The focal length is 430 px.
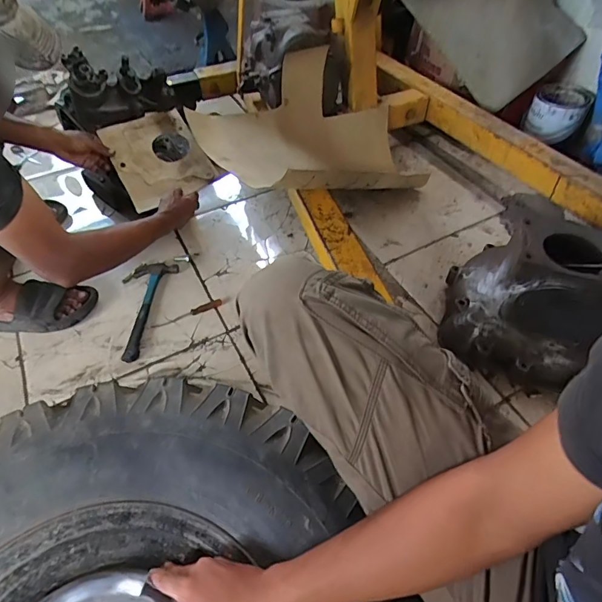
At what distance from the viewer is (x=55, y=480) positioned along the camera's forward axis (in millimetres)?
536

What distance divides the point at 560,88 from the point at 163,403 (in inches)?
41.68

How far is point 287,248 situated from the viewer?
1.092 metres

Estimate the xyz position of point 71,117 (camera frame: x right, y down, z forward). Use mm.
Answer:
(-521, -417, 983)

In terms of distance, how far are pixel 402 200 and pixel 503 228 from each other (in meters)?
0.252

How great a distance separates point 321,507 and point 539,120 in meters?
1.024

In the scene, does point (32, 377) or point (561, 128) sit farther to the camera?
point (561, 128)

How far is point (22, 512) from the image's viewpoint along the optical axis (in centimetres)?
52.3

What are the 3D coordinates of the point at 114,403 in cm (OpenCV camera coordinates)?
(-26.0, 14.3, 60.2)

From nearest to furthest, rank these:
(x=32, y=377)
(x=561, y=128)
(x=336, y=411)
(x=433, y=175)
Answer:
(x=336, y=411)
(x=32, y=377)
(x=561, y=128)
(x=433, y=175)

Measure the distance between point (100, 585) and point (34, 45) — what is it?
709 mm

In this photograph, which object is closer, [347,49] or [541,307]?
[541,307]

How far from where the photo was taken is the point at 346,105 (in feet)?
3.749

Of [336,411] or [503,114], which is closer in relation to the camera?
[336,411]

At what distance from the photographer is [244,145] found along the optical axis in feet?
3.047

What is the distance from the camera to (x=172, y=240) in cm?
107.6

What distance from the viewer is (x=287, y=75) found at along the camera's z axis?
38.10 inches

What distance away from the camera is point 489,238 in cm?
103.9

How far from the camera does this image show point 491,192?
112.0cm

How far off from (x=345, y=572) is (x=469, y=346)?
0.524 metres

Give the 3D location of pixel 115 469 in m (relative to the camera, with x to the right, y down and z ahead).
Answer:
(-0.234, 0.212, 0.545)

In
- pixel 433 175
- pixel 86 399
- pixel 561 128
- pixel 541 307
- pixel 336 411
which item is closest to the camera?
pixel 336 411

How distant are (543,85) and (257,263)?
75.9 centimetres
